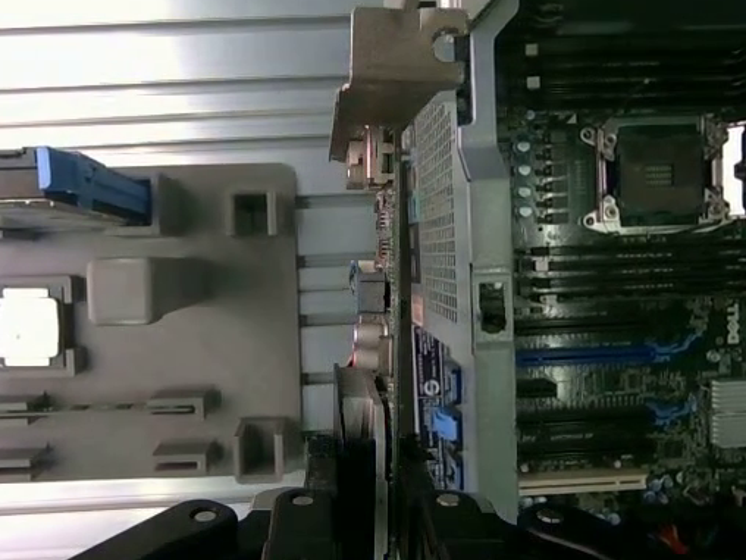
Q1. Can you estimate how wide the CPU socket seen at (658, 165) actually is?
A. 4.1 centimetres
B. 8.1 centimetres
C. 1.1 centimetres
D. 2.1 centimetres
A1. B

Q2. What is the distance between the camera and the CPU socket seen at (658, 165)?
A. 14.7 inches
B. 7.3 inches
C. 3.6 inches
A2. A

